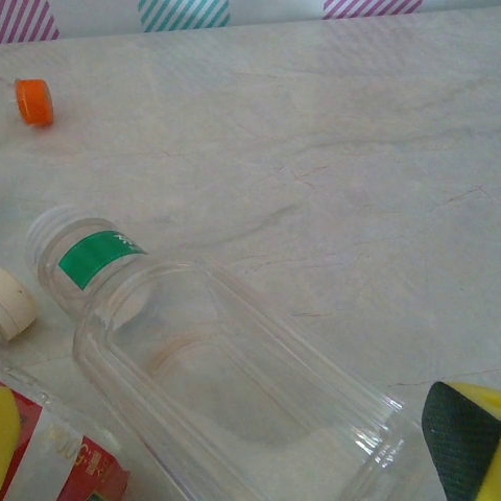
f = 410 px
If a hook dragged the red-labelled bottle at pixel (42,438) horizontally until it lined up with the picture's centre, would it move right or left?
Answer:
right
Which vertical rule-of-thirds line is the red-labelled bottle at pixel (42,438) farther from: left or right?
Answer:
right
